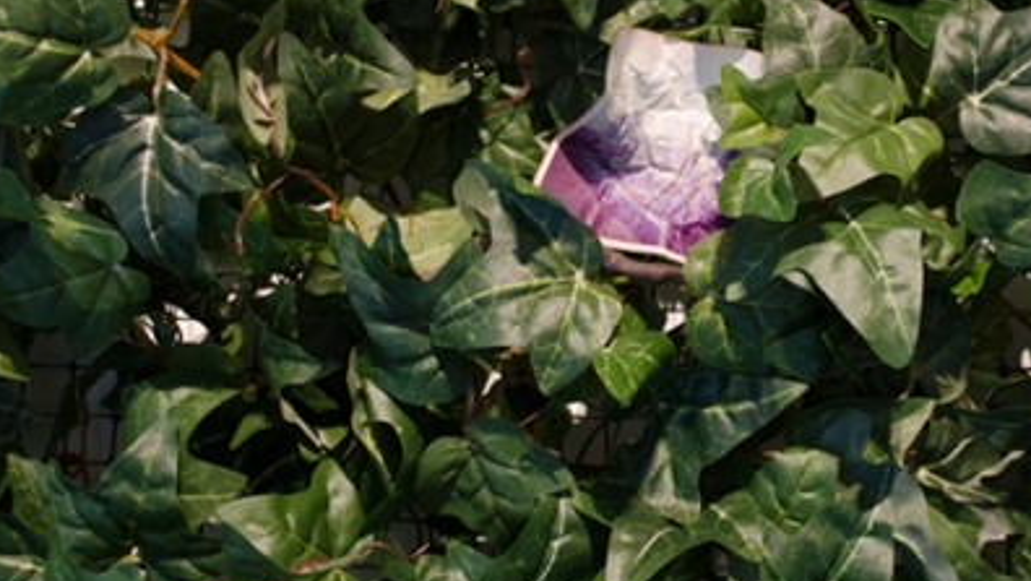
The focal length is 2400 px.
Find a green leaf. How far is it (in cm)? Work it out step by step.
Position in the image: (535, 295)
Edges: (495, 345), (584, 225)
Size in pixels = √((584 - 495)² + (345 - 225)²) = 149 px
Real size ≈ 5.2 cm
Distance = focal length · real size / size in pixels = 2400 · 5.2 / 149 = 83.8 cm
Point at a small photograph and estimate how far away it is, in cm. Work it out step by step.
Position in the image: (649, 147)
Edges: (613, 246), (686, 42)
Size in pixels = √((686 - 613)² + (246 - 42)²) = 217 px
Real size ≈ 7.8 cm
Distance = focal length · real size / size in pixels = 2400 · 7.8 / 217 = 86.3 cm
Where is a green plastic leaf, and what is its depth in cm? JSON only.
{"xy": [1016, 71], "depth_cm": 83.8}
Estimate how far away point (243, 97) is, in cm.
86.4
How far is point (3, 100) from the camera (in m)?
0.809
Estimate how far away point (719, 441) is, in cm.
84.0
